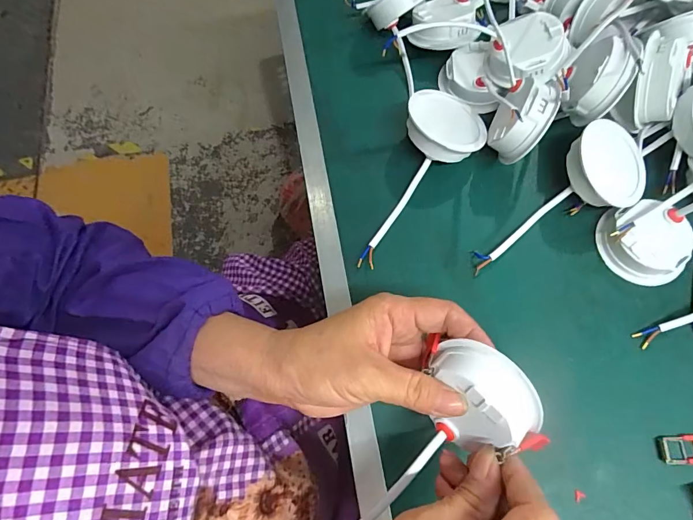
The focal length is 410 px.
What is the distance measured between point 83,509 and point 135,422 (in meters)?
0.039

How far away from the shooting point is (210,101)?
4.618 ft

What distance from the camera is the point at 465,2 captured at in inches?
15.04

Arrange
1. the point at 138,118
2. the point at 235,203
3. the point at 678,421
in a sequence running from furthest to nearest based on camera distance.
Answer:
the point at 138,118 → the point at 235,203 → the point at 678,421

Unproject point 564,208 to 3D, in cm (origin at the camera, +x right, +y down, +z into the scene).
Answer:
(18.5, -4.4, 32.7)

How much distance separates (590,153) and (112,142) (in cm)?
142.5

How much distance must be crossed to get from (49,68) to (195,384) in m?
1.660

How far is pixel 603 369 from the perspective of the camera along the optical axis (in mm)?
287

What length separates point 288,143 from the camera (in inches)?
52.01

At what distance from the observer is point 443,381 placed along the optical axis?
222mm

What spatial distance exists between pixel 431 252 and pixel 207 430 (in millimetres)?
212

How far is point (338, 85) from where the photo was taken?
1.352 ft

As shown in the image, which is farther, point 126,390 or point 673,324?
point 673,324

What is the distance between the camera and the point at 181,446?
23.2cm

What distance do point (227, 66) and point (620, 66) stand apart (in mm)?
1519

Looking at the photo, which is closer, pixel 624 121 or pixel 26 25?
pixel 624 121

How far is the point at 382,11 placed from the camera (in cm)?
38.1

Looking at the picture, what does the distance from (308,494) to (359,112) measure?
33.1 cm

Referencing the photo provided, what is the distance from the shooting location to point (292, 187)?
110.8cm

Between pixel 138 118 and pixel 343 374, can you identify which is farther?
pixel 138 118

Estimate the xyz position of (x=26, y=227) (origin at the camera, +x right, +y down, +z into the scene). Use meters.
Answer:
(-0.202, -0.021, 0.287)

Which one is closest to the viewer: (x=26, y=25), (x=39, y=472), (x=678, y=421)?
(x=39, y=472)

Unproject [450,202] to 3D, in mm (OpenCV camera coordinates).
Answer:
(91, -50, 348)
